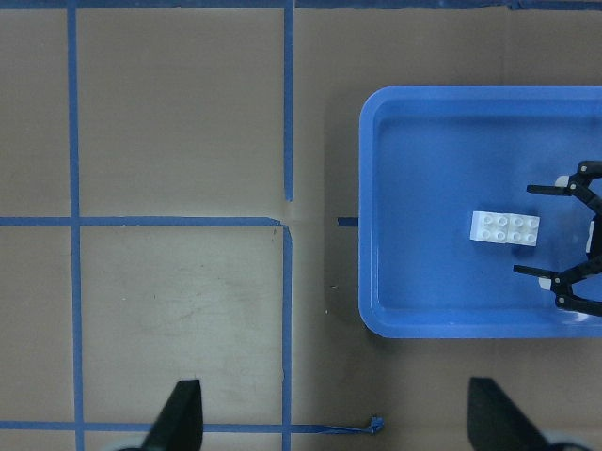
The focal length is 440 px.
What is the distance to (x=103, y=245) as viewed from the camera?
498 mm

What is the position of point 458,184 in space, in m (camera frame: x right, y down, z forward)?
(0.172, -0.045, 0.487)

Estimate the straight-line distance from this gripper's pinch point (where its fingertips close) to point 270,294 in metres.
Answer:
0.342

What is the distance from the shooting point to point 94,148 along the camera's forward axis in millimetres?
492

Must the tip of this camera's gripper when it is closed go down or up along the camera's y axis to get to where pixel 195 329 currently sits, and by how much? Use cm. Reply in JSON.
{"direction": "down", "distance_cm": 6.2}

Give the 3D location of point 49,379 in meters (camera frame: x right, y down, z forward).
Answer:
(-0.299, 0.181, 0.506)

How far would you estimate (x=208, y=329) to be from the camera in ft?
1.644

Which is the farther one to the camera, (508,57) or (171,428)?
(508,57)

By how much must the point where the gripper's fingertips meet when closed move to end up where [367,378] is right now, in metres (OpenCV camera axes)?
(0.060, 0.119, 0.341)

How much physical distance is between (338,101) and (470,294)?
10.44 inches

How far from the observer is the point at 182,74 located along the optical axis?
1.596 feet

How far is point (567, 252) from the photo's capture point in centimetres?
49.0

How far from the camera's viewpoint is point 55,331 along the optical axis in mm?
503

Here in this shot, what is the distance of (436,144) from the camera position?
485mm

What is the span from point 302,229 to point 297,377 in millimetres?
171

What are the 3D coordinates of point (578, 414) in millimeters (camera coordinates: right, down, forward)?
(316, 220, 501)

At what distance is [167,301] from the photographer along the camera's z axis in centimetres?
50.0

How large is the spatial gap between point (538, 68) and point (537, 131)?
7.0 centimetres

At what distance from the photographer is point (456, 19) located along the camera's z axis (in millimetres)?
479

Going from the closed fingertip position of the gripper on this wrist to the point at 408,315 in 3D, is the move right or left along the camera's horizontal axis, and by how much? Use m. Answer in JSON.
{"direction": "right", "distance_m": 0.105}

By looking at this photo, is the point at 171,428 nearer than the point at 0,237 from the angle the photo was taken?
Yes

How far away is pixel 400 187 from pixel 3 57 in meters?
0.471

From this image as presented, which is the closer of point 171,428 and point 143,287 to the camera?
point 171,428

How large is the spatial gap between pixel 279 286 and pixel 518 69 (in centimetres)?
36.0

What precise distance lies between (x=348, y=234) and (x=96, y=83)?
0.331 m
